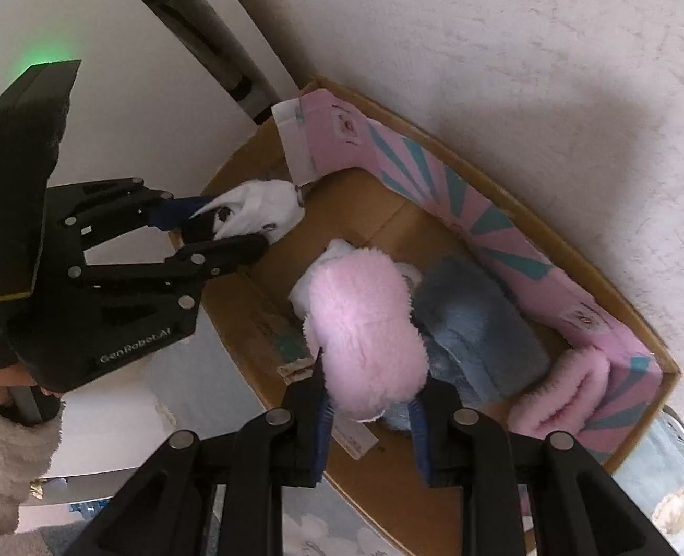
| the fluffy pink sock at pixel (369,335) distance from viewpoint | 9.2 centimetres |
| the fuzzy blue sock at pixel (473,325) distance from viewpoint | 18.7 centimetres |
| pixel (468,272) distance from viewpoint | 19.6 centimetres |
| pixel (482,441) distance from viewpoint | 6.4 centimetres |
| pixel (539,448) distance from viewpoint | 6.3 centimetres |
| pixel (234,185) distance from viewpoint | 25.3 centimetres |
